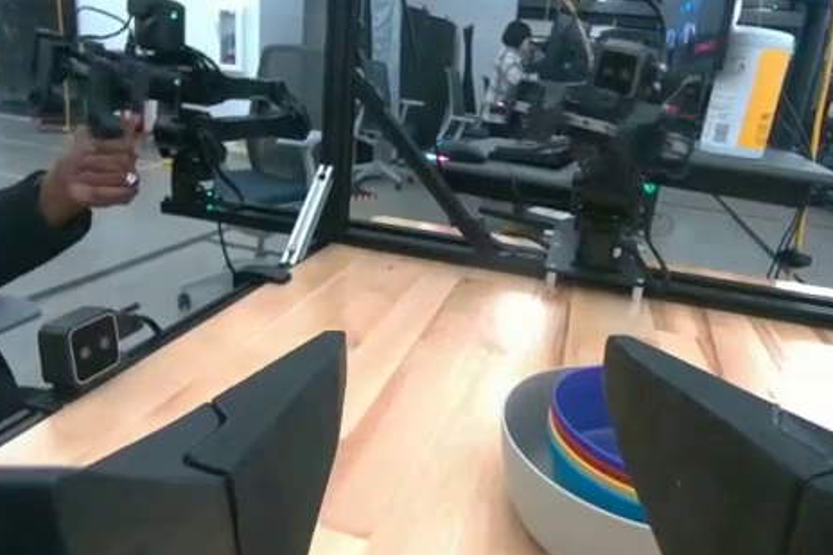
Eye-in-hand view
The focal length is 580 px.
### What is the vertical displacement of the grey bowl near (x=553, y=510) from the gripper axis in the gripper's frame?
17.5 cm down

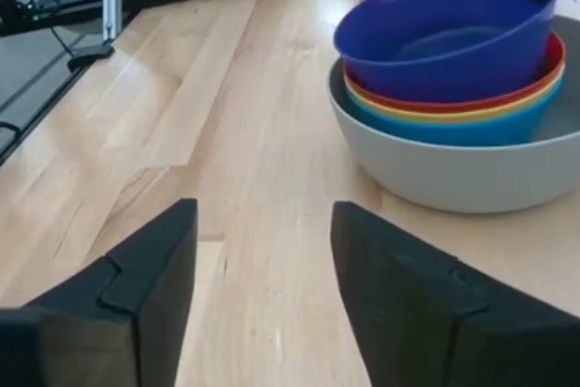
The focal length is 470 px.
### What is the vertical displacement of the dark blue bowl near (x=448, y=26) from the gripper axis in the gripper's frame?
1.7 cm up

